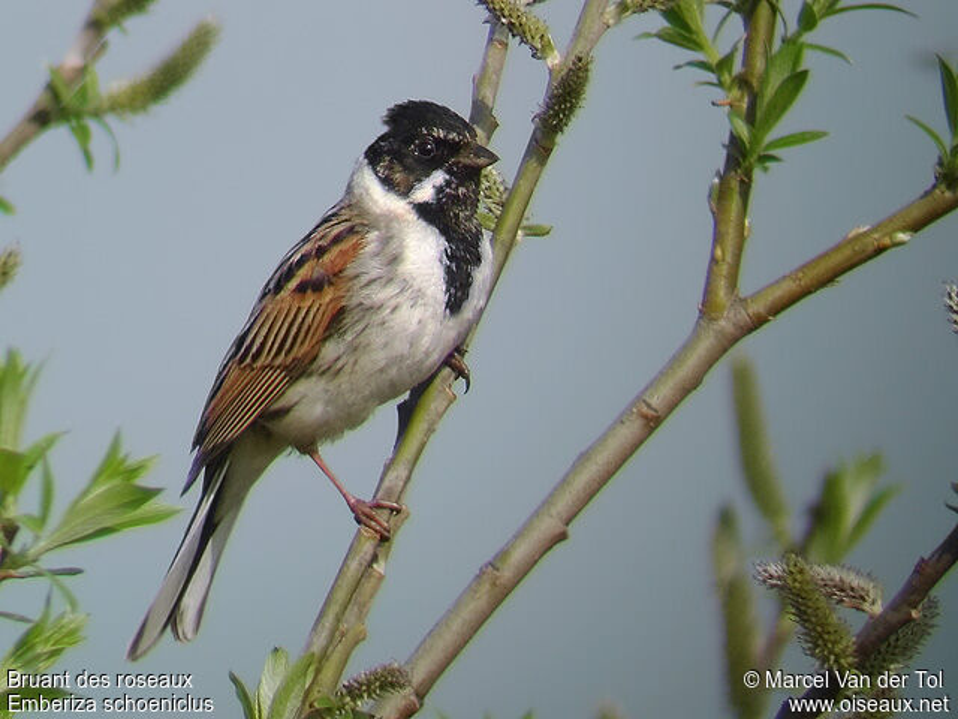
- I'm about to grab the bird. How wide is it? Spell it out.
- fifty millimetres
- how big is the bird lengthwise
Spell it out.
- one hundred forty-five millimetres
- Estimate the camera's range to the bird. Spell it out.
- four hundred seventy-six millimetres
